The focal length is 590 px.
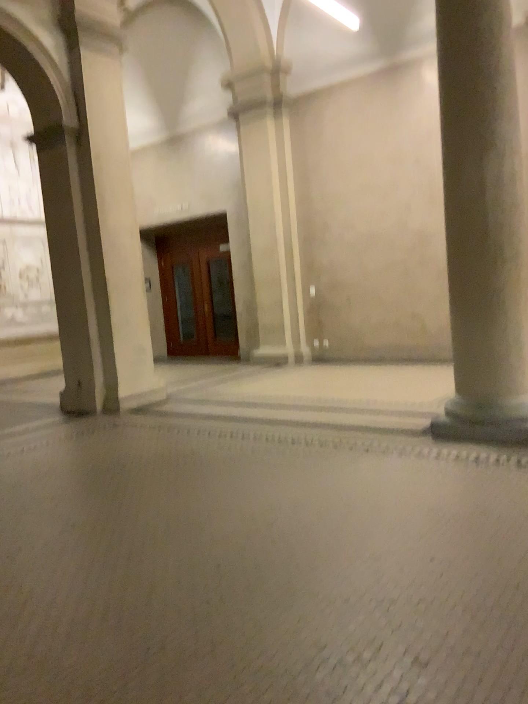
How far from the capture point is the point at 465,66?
4.01 metres

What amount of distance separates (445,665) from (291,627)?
51cm

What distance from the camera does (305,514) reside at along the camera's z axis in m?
2.98

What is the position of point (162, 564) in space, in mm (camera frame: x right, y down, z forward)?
(-438, 956, 2555)

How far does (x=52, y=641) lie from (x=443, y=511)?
6.00 feet

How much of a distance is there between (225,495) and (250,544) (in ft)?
2.36

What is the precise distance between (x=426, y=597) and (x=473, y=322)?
248cm

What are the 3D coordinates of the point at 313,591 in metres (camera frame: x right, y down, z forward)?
(0.19, 0.93, 2.22)

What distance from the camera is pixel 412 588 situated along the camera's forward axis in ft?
7.13

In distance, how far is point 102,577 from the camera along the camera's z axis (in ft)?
8.10

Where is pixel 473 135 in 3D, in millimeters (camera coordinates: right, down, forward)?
(1445, -1440, 4031)

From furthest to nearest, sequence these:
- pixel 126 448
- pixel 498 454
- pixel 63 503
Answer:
1. pixel 126 448
2. pixel 498 454
3. pixel 63 503

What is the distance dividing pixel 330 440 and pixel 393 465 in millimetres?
802

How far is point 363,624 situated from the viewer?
197cm

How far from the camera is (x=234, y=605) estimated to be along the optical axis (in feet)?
7.09

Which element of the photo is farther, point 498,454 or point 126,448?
point 126,448

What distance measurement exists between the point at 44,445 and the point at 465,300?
11.7 feet

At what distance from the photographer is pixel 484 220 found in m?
4.05

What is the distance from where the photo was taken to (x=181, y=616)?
2.11m

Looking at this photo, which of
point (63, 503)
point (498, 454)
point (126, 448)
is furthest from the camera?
point (126, 448)

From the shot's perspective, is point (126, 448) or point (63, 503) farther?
point (126, 448)

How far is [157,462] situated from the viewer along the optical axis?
418 cm
